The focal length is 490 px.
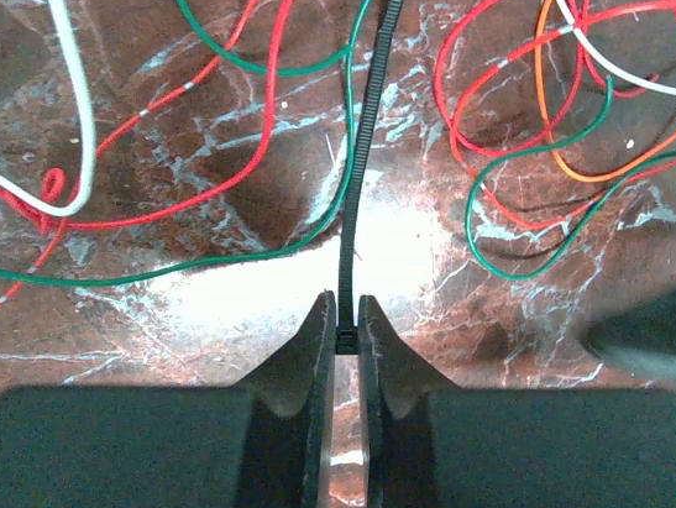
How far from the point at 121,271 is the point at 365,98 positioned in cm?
9.2

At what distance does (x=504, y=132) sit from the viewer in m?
0.167

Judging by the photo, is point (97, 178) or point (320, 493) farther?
point (97, 178)

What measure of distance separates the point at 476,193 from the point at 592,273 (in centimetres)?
7.8

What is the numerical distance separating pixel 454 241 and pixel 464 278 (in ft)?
0.060

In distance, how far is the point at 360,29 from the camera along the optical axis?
139mm

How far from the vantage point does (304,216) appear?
0.159m

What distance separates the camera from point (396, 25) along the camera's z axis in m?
0.141

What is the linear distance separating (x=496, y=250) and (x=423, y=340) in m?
0.047

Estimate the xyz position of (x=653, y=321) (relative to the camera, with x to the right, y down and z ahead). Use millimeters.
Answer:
(84, 18, 126)

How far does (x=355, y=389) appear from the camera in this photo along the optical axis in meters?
0.077

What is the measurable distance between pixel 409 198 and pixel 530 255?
6.4cm

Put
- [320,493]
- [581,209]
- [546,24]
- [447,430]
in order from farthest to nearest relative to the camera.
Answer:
1. [581,209]
2. [546,24]
3. [320,493]
4. [447,430]

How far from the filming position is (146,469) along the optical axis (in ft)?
0.102

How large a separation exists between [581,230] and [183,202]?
15.7 centimetres

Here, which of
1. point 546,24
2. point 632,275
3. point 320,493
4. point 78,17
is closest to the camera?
point 320,493

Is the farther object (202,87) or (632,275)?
(632,275)

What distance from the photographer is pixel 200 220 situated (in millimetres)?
150

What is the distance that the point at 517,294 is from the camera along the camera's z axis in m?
0.203

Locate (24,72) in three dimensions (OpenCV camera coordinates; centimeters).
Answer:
(-7.8, -4.5, 12.0)

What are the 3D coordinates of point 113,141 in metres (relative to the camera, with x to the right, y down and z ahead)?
(-0.062, -0.031, 0.133)

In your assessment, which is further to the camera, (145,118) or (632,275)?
(632,275)

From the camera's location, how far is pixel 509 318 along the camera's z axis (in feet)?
0.681
